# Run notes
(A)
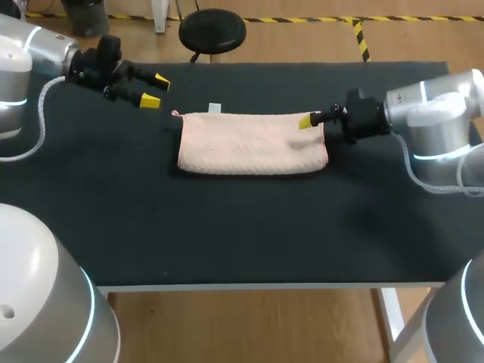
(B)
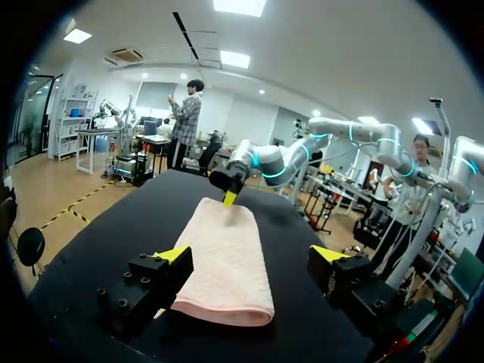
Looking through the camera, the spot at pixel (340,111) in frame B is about 9.1 ft away.
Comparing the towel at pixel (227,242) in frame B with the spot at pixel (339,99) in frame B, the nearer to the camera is the towel at pixel (227,242) in frame B.
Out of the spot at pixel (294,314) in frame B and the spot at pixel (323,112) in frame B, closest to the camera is the spot at pixel (294,314) in frame B.
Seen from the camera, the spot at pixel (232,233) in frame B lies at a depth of 1.2 ft.
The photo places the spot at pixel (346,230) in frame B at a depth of 8.6 ft.
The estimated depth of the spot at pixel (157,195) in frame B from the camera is 1.6 ft.
